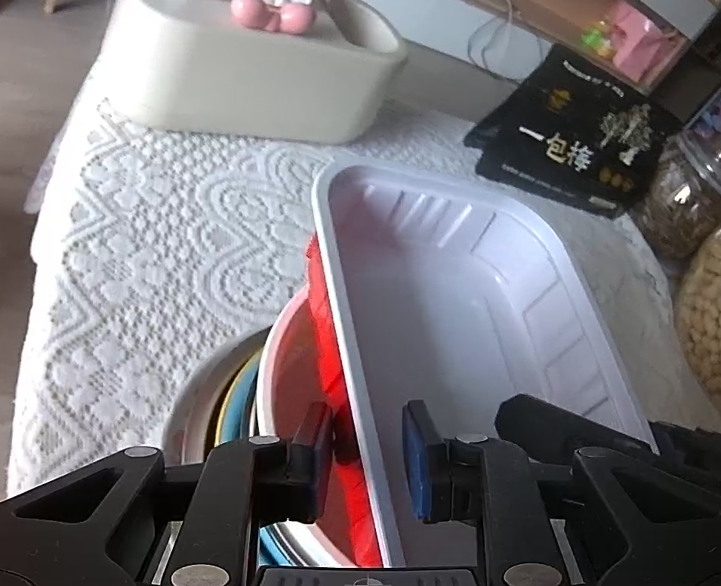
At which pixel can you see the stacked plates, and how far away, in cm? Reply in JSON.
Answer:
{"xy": [221, 407], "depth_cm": 23.2}

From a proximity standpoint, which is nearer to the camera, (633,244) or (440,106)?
(633,244)

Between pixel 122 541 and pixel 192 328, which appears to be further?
pixel 192 328

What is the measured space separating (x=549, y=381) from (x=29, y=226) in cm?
80.4

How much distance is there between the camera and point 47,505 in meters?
0.07

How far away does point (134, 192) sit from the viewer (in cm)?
35.8

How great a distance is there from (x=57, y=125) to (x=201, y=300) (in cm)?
77.7

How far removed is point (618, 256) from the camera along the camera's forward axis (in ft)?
2.01

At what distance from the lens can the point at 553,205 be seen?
2.014 ft

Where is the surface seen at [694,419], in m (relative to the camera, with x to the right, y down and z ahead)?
(0.342, 0.132, 0.498)

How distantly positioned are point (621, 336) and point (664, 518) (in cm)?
49.5

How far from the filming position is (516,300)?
226mm

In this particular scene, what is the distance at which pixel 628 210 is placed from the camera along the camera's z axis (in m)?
0.65

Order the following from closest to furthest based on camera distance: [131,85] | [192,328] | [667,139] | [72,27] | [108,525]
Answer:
1. [108,525]
2. [192,328]
3. [131,85]
4. [667,139]
5. [72,27]

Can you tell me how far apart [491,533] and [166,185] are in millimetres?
358

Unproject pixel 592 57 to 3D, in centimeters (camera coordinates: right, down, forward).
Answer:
(89.6, -90.8, 191.8)

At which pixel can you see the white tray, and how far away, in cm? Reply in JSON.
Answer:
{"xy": [463, 309], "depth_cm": 21.8}

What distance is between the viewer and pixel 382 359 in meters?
0.19

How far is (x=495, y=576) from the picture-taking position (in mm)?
61
